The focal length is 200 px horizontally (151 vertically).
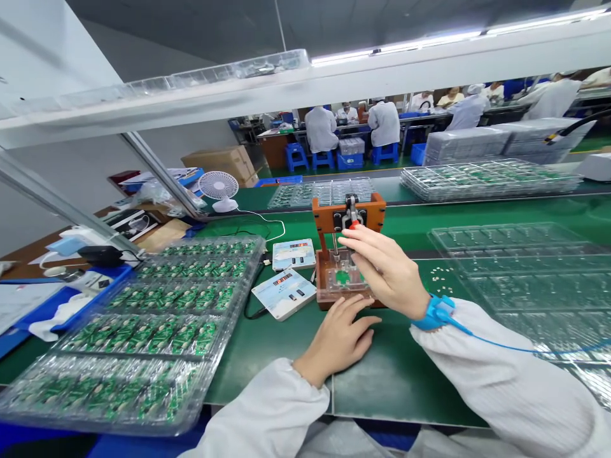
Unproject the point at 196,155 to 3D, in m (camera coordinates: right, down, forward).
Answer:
(-1.070, -0.962, 2.008)

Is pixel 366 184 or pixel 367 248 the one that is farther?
pixel 366 184

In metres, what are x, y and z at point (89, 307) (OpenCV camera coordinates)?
(-0.524, 0.255, 0.507)

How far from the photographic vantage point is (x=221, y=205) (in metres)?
0.965

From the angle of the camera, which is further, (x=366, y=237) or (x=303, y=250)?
(x=303, y=250)

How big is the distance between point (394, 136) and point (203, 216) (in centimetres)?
334.3

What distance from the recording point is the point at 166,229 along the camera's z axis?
2.929ft

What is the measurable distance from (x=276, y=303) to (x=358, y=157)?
12.289ft

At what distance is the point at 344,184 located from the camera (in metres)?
1.042

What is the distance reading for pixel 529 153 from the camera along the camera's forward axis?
66.71 inches

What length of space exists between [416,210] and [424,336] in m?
0.822

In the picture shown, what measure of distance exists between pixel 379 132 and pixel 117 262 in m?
3.716

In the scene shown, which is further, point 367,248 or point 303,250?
point 303,250

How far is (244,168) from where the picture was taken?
218.2cm

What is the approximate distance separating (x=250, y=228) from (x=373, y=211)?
0.544m

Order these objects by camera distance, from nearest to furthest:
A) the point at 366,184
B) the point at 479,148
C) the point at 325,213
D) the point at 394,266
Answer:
1. the point at 394,266
2. the point at 325,213
3. the point at 366,184
4. the point at 479,148

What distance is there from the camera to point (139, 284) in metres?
0.549

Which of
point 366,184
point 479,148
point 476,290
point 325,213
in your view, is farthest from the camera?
point 479,148

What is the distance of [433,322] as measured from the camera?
22.0 centimetres

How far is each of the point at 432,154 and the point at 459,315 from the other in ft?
7.527

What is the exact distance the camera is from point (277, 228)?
2.498 ft

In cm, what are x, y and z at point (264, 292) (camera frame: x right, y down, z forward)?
(-9.5, 19.9, 47.1)

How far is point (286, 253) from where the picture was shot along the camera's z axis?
57.1cm
